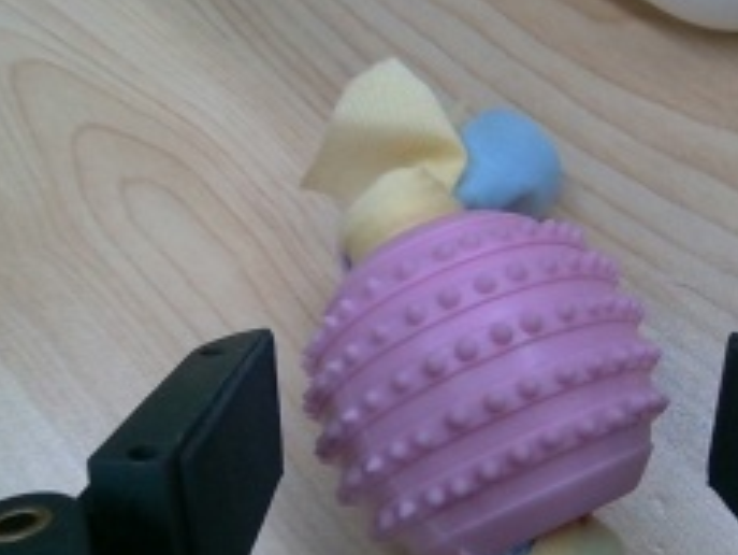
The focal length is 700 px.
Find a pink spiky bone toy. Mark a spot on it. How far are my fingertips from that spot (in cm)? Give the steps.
Where the fingertips would meet: at (495, 395), depth ≈ 11.2 cm
Pink spiky bone toy: at (485, 401), depth ≈ 9.4 cm
Forward = object depth - fingertip depth = 9.4 - 11.2 = -1.8 cm
Right of the fingertips ≈ -0.3 cm
Down from the fingertips ≈ 0.0 cm
Straight-line distance = √(forward² + right² + down²) = √((-1.8)² + (-0.3)² + 0.0²) = 1.8 cm
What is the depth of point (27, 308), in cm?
15.7
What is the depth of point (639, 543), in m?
0.13
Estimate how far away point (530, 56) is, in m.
0.17
